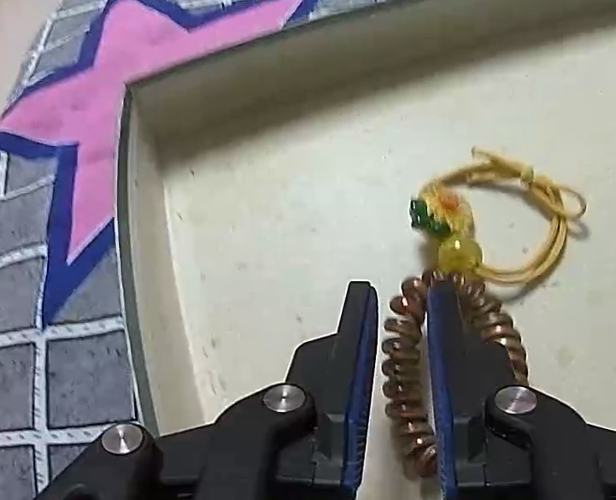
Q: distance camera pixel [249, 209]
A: 0.194 m.
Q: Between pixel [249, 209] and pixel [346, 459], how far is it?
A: 0.130 m.
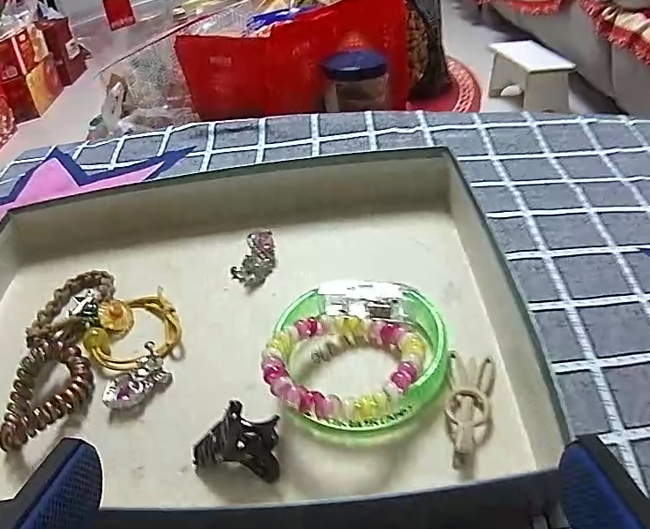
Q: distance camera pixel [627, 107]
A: 1.319 m.
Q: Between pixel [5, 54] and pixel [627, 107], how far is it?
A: 2.488 m.
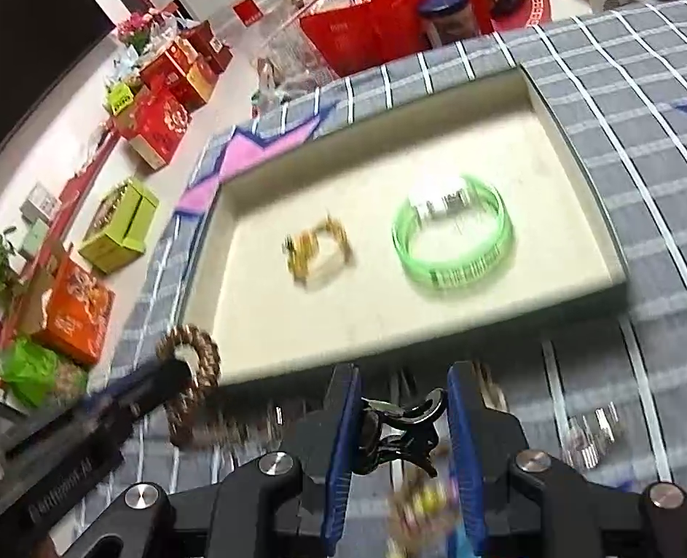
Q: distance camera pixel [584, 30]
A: 0.341 m.
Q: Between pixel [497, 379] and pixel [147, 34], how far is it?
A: 3.175 m.
